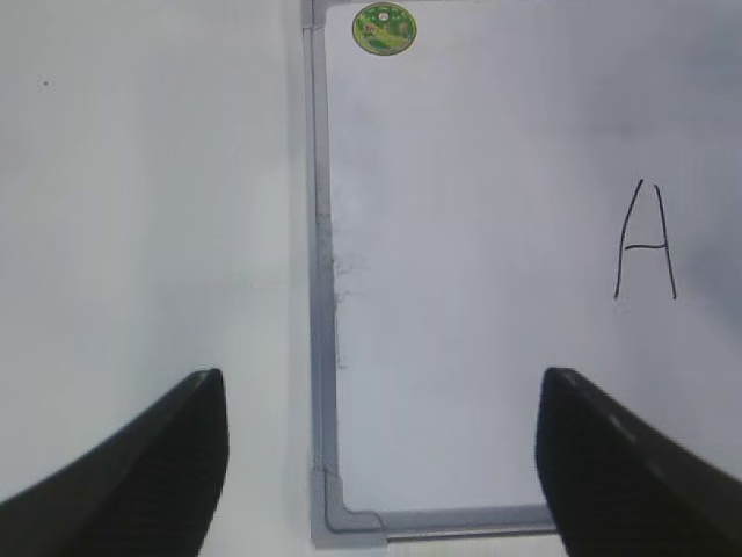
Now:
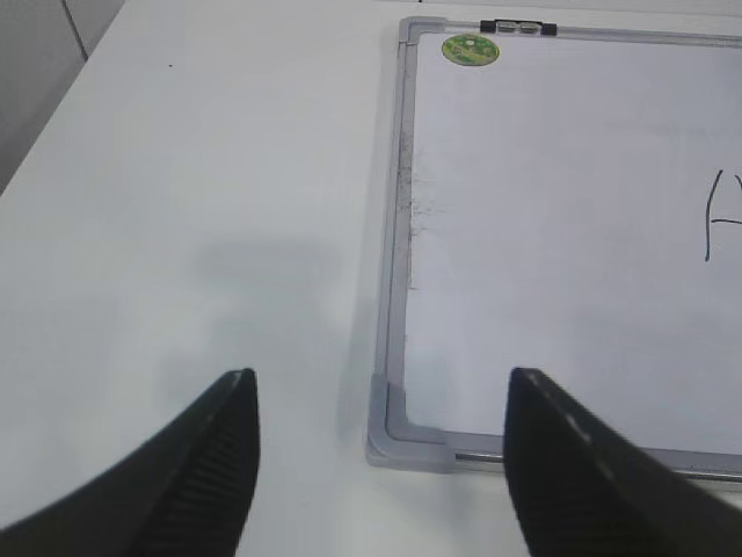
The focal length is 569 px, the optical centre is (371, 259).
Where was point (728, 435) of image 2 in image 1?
hidden
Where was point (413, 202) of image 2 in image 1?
[335, 259]
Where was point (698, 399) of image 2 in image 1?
hidden
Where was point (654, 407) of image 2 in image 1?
hidden
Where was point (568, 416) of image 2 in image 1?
on the gripper
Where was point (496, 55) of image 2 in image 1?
[413, 34]
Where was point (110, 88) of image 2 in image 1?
out of view
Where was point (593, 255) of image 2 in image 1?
[510, 305]
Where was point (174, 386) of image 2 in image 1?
hidden
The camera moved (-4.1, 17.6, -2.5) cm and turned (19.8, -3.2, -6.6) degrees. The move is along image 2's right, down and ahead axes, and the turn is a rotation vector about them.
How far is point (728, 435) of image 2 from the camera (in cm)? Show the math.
Same point in image 1: hidden, so can't triangulate
Depth by eye ≈ 30.4 cm
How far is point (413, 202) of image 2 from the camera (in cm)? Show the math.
Same point in image 1: (335, 259)
Lens distortion: small
With the camera's turn undone = (335, 259) rotated by (-19.8, 3.2, 6.6) degrees = (354, 461)
Parallax in y = 461 − 202 = 259 px
Pixels from centre = 461 − 259 = 202 px
Depth = (focal length × move down − pixels from centre × move ahead) ÷ parallax = (569 × 17.6 − 202 × (-2.5)) ÷ 259 = (10014.4 − (-505)) ÷ 259 = 10519.4 ÷ 259 = 40.6 cm
